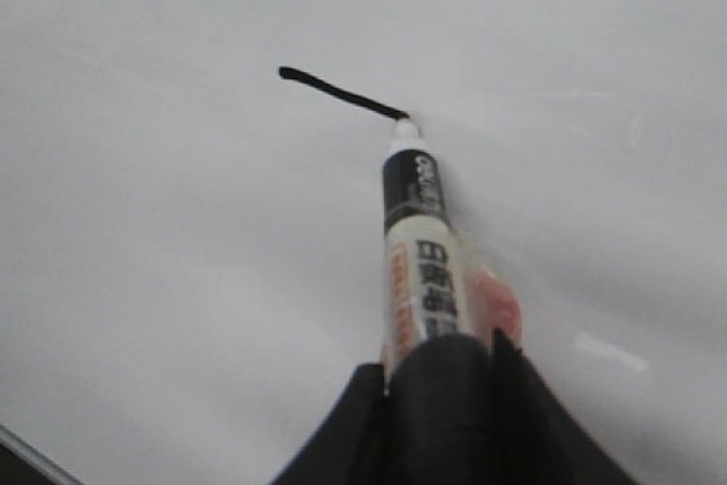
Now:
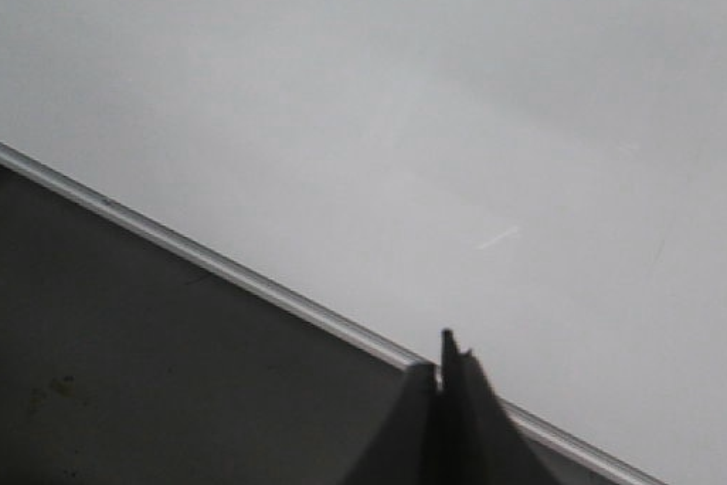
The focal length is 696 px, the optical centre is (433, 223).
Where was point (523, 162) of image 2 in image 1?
out of view
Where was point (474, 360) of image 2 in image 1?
on the gripper
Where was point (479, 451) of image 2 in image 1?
on the gripper
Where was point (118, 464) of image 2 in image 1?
out of view
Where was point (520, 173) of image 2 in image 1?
out of view
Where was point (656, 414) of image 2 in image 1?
out of view
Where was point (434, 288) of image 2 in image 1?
out of view
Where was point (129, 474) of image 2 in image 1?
out of view
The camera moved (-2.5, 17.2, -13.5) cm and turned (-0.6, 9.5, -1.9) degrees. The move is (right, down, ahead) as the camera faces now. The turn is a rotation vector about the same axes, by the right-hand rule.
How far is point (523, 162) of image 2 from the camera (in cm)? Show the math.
Same point in image 1: out of view, so can't triangulate
Depth: about 38.5 cm
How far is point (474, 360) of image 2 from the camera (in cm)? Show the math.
Same point in image 1: it moves with the camera, so can't triangulate
Depth: about 11.5 cm
